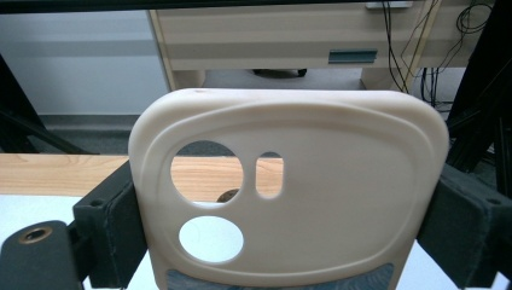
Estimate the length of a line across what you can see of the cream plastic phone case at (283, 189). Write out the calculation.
Actual size ≈ 8.0 cm
Opposite edges: (137, 189), (434, 189)
Apparent size = 434 − 137 = 297 px
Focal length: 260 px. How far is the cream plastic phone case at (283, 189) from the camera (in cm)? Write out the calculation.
Distance from the camera = focal length × actual size / apparent size = 260 × 8.0 / 297 = 7.0 cm
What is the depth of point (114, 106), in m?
1.469
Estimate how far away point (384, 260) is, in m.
0.079
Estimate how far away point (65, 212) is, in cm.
29.5
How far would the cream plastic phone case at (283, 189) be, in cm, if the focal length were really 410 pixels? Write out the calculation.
Distance from the camera = focal length × actual size / apparent size = 410 × 8.0 / 297 = 11.0 cm
